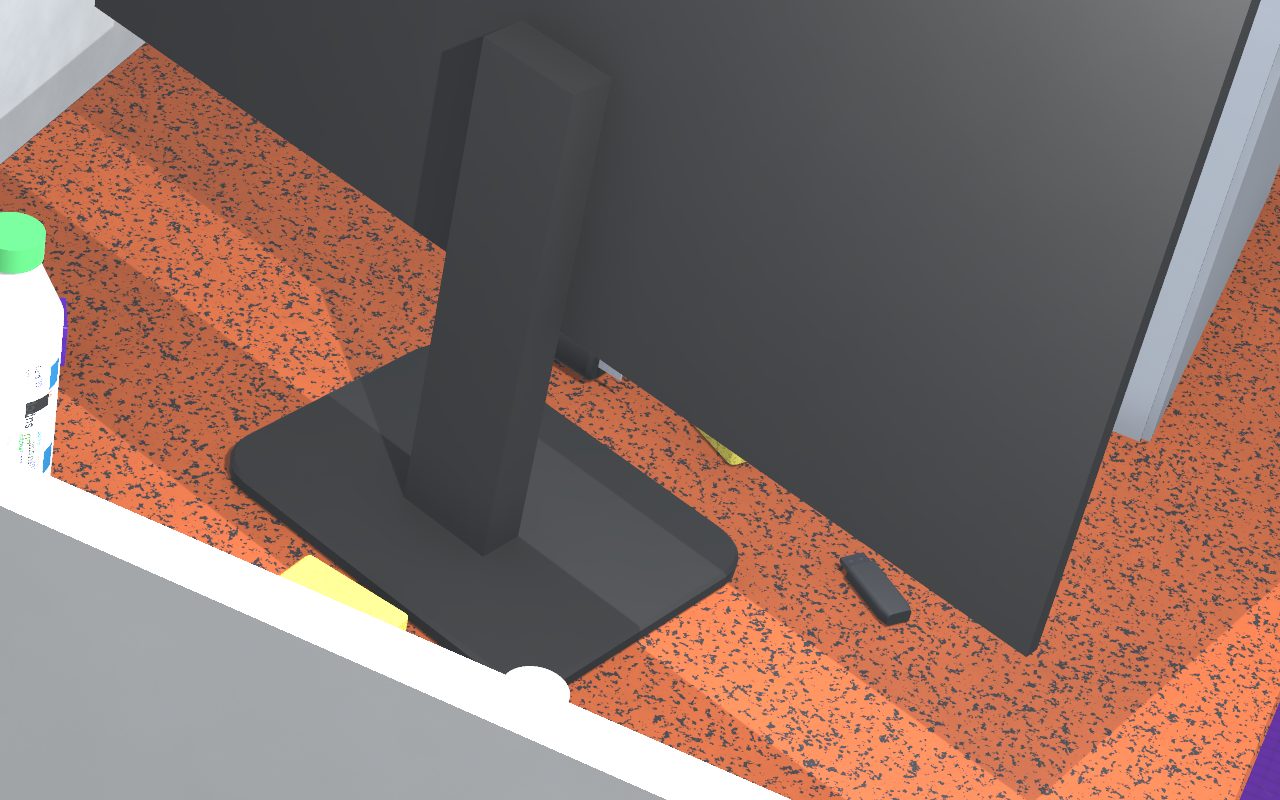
Which has more distance from the camera: the plug located at (876, 589) or the spot at (883, 414)?
a: the spot at (883, 414)
b: the plug located at (876, 589)
Answer: b: the plug located at (876, 589)
depth from camera for the spot at (856, 602)
a: 7.20 metres
b: 3.40 metres
c: 1.61 metres
Answer: c: 1.61 metres
I want to know how far the monitor located at (736, 267) is from the spot at (883, 414).
a: 0.20 metres
b: 0.09 metres
Answer: b: 0.09 metres
Which one is closer up, the spot at (1065, 311) or the spot at (1261, 217)?
a: the spot at (1065, 311)
b: the spot at (1261, 217)
Answer: a: the spot at (1065, 311)
